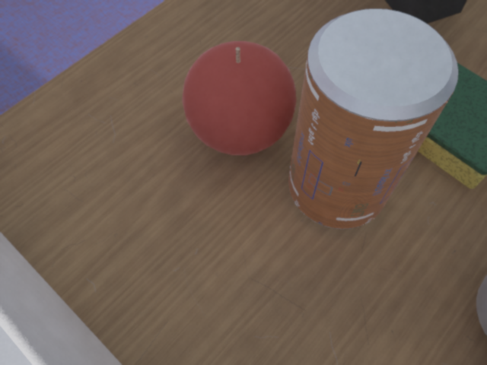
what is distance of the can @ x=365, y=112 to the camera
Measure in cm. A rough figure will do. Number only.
18
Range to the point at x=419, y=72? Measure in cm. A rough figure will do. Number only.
19
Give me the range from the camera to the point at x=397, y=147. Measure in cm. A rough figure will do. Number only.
20
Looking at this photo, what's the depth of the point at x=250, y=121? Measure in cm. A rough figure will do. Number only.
26
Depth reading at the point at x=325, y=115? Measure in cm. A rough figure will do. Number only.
20
